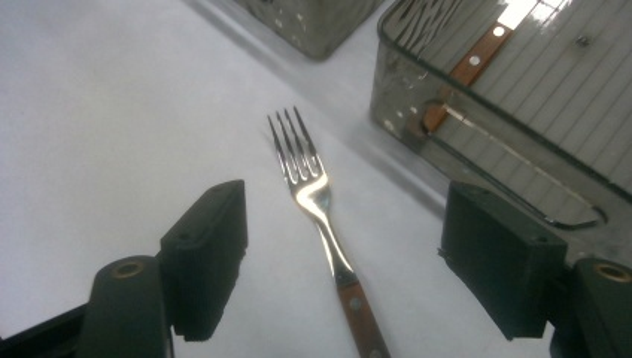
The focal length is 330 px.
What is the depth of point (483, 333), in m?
0.169
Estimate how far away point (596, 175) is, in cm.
11.2
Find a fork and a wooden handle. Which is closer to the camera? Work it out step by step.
Fork: pixel (306, 176), depth ≈ 19.9 cm
Wooden handle: pixel (362, 324), depth ≈ 16.9 cm
Comparison: 16.9 < 19.9
Closer: wooden handle
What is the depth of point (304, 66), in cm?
22.0
